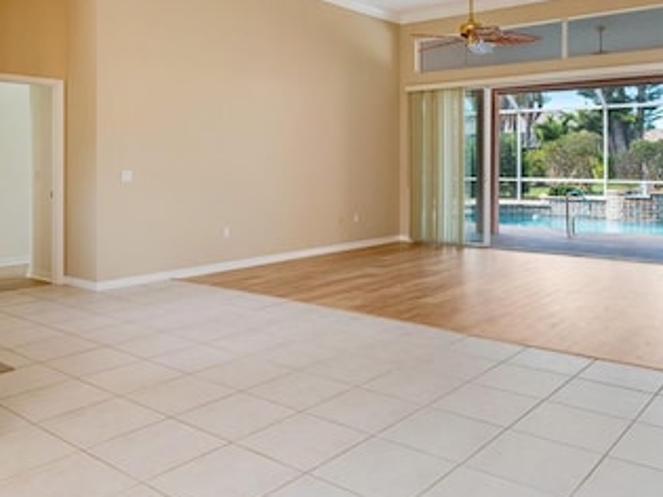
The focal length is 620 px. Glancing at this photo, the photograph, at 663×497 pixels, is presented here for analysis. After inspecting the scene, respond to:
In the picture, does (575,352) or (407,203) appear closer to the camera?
(575,352)

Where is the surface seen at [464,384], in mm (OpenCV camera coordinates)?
(726, 722, 3438)

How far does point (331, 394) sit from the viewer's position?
131 inches

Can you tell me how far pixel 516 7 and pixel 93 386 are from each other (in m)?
6.84

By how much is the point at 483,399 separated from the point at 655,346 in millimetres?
1585

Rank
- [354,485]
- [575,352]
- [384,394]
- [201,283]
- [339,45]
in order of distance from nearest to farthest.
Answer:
[354,485], [384,394], [575,352], [201,283], [339,45]

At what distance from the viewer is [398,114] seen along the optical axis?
9.20 meters

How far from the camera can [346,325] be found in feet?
15.3

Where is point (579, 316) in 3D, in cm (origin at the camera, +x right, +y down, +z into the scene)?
(194, 52, 482)

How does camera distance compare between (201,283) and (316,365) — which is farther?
(201,283)

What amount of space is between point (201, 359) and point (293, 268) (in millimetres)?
3232

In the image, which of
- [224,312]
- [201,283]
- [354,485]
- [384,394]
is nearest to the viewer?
[354,485]

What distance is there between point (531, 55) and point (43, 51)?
5.65 meters

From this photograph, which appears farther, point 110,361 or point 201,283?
point 201,283

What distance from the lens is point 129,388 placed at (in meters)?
3.48

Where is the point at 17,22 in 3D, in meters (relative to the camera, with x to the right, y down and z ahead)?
(-2.87, -2.09, 5.70)

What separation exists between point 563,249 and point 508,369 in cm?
527

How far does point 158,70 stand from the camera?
6128 mm

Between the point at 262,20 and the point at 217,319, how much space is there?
3.83 metres

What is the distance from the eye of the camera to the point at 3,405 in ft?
10.8

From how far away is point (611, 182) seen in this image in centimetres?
1212

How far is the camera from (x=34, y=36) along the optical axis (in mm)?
5811

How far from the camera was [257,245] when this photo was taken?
7352mm
